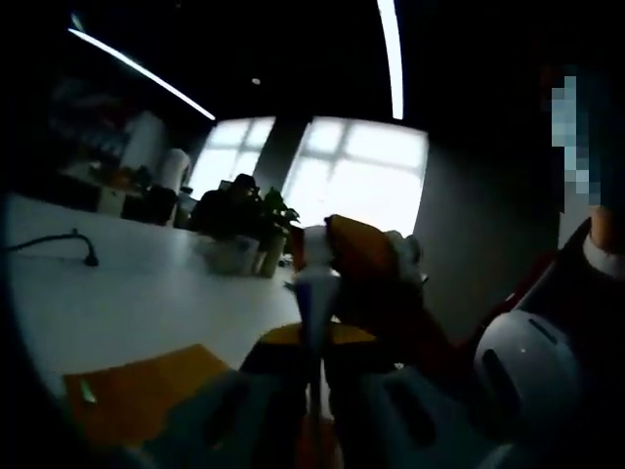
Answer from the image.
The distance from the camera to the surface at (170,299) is 32 cm.
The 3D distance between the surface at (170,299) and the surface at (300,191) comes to 272 cm.
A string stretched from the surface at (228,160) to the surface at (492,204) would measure 437 cm.
